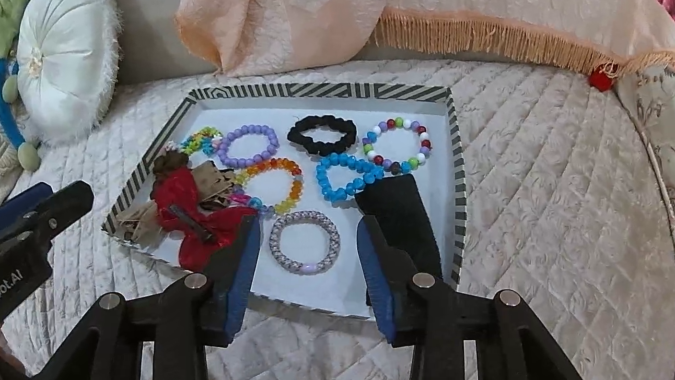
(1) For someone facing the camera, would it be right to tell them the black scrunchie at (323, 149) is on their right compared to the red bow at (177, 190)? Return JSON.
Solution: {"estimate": "no"}
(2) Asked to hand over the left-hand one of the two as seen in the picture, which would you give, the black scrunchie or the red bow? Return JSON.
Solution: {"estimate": "the red bow"}
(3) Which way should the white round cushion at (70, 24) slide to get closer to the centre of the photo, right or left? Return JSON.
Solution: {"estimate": "right"}
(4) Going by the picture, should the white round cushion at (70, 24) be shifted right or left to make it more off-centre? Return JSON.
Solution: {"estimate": "left"}
